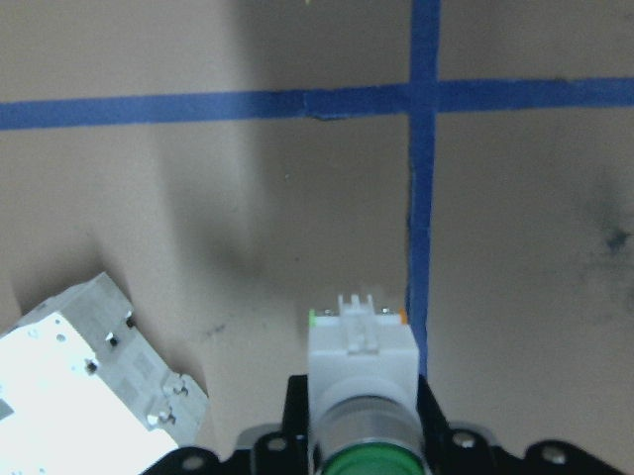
Query: Where along the depth axis is the button at <361, 371>, counting from the camera?
Result: 12.7 cm
Query: what depth is the surface at <432, 357> at
Result: 19.9 cm
Query: Which is more close to camera, the surface at <24, 188> or the surface at <345, 434>?
Result: the surface at <345, 434>
Query: distance from camera to the surface at <98, 430>?
Result: 16.6 cm
Query: How far apart, point to point, are the button at <361, 371> and the surface at <432, 357>?
Result: 8.3 cm
Query: Q: distance between the surface at <24, 188> and the surface at <461, 387>?
Result: 19.9 cm
Query: Compared with the surface at <124, 189>, is the surface at <461, 387> farther from the camera? Yes or no?
Result: yes
